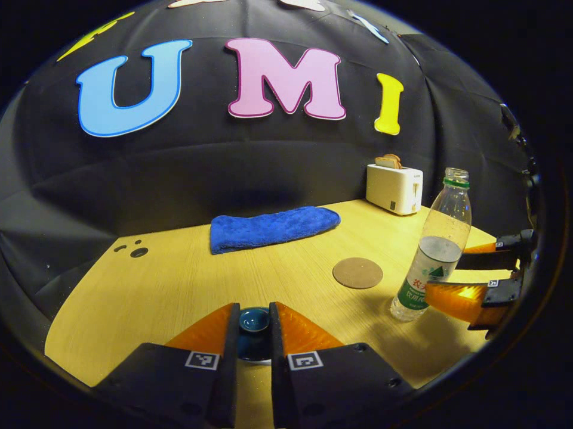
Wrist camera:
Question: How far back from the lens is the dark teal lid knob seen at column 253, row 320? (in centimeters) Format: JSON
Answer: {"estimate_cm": 11.7}

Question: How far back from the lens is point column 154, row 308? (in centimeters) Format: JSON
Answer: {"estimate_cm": 21.5}

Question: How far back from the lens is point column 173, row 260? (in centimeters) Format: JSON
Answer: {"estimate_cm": 35.9}

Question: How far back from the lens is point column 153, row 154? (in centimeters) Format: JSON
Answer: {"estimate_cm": 35.8}

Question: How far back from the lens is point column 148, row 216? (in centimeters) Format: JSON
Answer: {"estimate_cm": 43.6}

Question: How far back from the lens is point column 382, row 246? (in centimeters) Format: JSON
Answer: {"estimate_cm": 39.7}

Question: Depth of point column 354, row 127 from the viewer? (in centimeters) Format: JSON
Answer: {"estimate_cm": 53.8}

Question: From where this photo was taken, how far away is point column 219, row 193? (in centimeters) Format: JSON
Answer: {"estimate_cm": 48.5}

